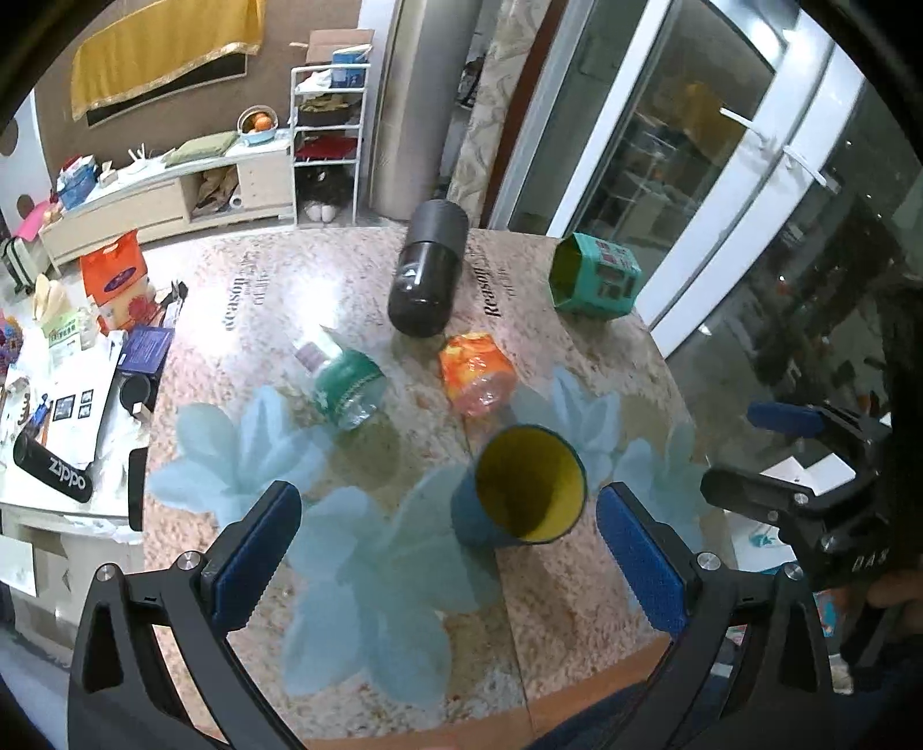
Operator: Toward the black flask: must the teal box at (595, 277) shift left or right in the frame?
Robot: left
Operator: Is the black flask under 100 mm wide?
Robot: Yes
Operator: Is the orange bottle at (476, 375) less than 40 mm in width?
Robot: No
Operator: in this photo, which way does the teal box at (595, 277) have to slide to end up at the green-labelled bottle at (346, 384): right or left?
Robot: left
